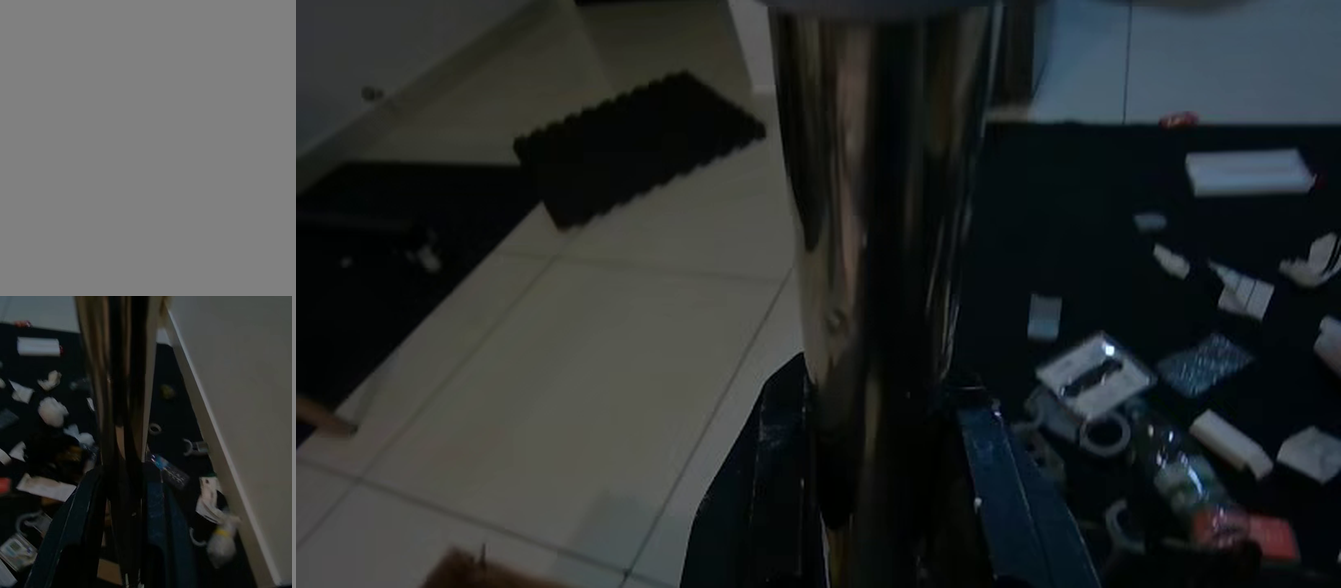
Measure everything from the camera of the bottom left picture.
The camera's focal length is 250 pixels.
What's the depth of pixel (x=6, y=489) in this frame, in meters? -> 0.693 meters.
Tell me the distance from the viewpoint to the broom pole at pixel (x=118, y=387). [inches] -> 2.7 inches.
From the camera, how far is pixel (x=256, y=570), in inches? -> 28.6 inches.
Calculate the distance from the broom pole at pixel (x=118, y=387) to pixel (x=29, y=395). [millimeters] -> 947 millimeters.
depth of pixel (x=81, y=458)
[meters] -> 0.700 meters.
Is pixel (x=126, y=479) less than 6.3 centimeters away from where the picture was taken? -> No.
